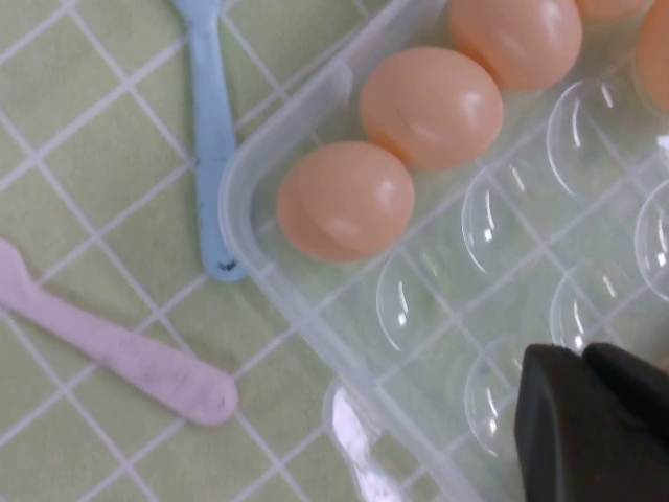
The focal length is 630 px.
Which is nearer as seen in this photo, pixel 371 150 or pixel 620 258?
pixel 371 150

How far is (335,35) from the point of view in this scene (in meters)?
0.257

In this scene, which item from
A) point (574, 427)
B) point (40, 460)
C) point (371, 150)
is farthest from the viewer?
point (40, 460)

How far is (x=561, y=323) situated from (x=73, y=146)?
0.217 metres

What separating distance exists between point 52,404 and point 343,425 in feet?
0.396

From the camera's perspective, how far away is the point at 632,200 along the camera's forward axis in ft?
0.877

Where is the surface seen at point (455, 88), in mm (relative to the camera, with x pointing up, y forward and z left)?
(58, 220, -41)

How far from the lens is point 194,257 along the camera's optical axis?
0.268 metres

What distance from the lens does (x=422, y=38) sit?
251 millimetres

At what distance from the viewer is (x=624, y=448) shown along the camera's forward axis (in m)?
0.077

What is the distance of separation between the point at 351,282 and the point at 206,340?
65 mm

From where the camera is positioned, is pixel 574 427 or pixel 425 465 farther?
pixel 425 465

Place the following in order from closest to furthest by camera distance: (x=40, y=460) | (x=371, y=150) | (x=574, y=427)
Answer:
1. (x=574, y=427)
2. (x=371, y=150)
3. (x=40, y=460)

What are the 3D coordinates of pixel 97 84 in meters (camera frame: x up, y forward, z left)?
(0.073, 0.269, 0.100)

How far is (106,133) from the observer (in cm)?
26.9

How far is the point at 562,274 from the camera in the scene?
268 millimetres

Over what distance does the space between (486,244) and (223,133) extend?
0.118m

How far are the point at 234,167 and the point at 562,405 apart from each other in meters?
0.190

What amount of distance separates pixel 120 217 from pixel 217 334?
0.064 meters

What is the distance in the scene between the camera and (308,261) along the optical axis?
0.266 meters

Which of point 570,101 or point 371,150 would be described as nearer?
point 371,150

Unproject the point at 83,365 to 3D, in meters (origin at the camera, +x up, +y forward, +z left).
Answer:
(-0.045, 0.266, 0.105)

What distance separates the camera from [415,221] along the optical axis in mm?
267
